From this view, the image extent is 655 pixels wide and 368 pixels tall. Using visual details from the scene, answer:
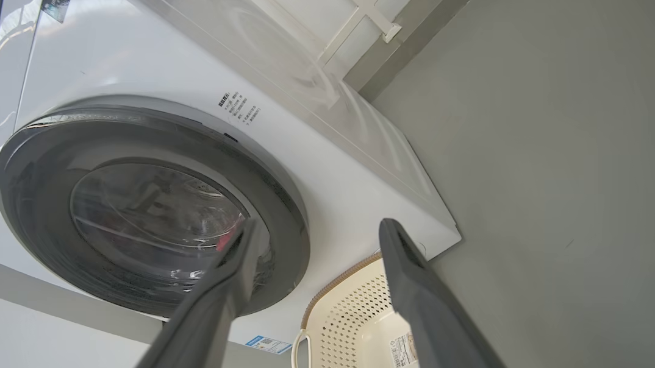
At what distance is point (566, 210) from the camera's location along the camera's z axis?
0.484 meters

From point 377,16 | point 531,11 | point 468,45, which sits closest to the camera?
point 531,11

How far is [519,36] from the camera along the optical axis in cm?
77.5

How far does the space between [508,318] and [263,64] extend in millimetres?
540

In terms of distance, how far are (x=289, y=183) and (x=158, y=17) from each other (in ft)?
0.832

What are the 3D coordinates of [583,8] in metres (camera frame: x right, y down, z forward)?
(0.545, -0.374, 0.662)

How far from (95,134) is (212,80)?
158 mm

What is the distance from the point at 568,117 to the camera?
0.565m

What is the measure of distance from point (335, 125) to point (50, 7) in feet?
1.229

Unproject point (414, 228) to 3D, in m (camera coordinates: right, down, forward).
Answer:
(0.154, 0.081, 0.539)

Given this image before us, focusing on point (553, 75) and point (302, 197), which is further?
point (553, 75)

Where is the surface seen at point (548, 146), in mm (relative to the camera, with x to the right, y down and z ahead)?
(403, -68, 566)

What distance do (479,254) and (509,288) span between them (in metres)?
0.082

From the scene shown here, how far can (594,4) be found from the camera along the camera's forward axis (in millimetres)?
642

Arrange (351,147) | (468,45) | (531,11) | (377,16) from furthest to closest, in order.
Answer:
(377,16) > (468,45) > (531,11) > (351,147)

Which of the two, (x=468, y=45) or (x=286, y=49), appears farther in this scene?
(x=468, y=45)

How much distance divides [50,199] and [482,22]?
1139 mm

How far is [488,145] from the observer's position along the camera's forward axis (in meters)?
0.675

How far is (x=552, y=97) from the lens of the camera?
0.614 m

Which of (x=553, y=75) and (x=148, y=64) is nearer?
(x=148, y=64)

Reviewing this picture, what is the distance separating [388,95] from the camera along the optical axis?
1175mm

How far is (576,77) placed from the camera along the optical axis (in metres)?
0.593

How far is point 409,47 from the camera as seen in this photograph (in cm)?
113.8
